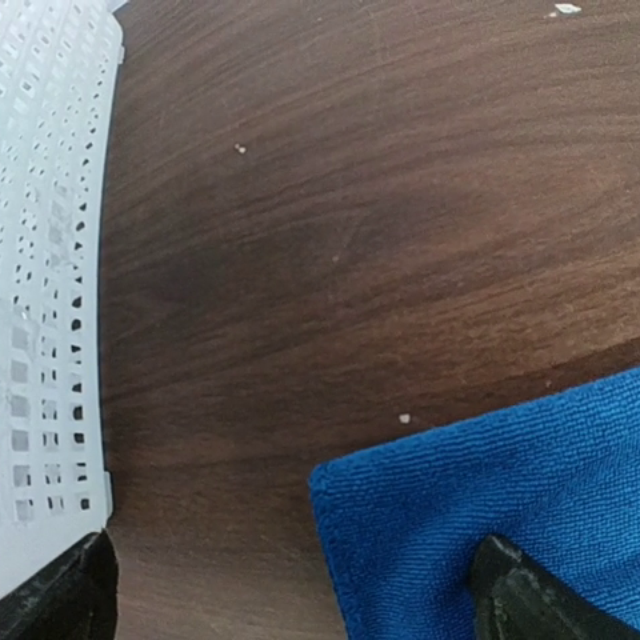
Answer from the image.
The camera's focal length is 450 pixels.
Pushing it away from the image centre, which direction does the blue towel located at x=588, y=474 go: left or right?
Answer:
right
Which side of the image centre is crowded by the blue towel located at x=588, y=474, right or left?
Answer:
right
